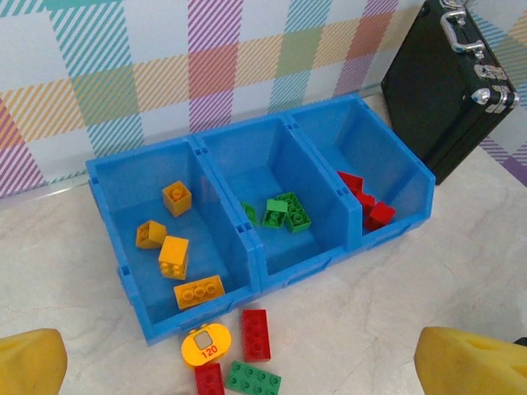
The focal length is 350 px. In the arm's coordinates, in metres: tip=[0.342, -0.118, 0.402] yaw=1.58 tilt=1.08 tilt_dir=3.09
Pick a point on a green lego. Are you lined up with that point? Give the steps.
Green lego: at (246, 379)
Going straight down, the gripper lands: below the image
Gap right in the image ≈ 0.052 m
Gap up in the image ≈ 0.062 m
Image right, in the arm's axes = (cos(yaw), sin(yaw)) = (cos(1.58), sin(1.58)) = (-0.009, 1.000)
Image up, in the arm's axes = (-sin(yaw), cos(yaw)) = (-1.000, -0.009)
Move = gap right × image right + gap up × image up = 0.052 × (-0.009, 1.000) + 0.062 × (-1.000, -0.009) = (-0.062, 0.051) m
New position = tip + move = (0.342, -0.118) + (-0.062, 0.051) = (0.280, -0.067) m
Length of the move = √((-0.062)² + 0.051²) = 0.080 m
Lined up (within 0.02 m)? 0.080 ≥ 0.02, so no
